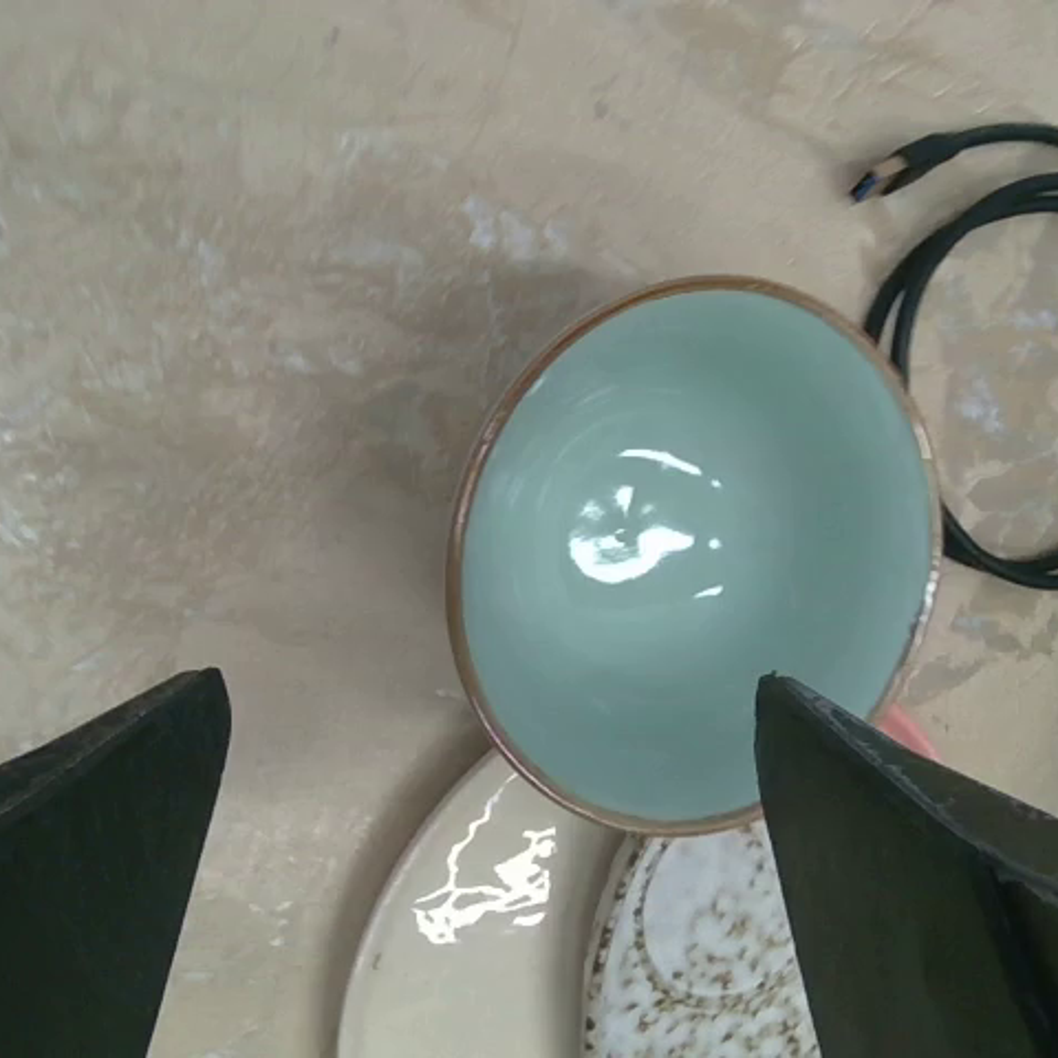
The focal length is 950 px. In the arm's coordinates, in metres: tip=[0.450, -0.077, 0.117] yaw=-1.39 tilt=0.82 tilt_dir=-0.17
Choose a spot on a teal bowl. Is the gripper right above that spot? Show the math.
Teal bowl: at (695, 523)
Going straight down, the gripper lands at: (367, 597)
Error right in the picture ~ 0.077 m
Error up in the picture ~ 0.020 m
Picture right, in the arm's axes = (cos(yaw), sin(yaw)) = (cos(-1.39), sin(-1.39)) = (0.180, -0.984)
Picture up, in the arm's axes = (-sin(yaw), cos(yaw)) = (0.984, 0.180)
Move = error right * picture right + error up * picture up = 0.077 * (0.180, -0.984) + 0.020 * (0.984, 0.180) = (0.034, -0.072) m
Target = tip + move = (0.450, -0.077) + (0.034, -0.072) = (0.484, -0.149) m
Distance to move = sqrt(0.034**2 + (-0.072)**2) = 0.080 m
Lined up (within 0.02 m)? 0.080 >= 0.02, so no
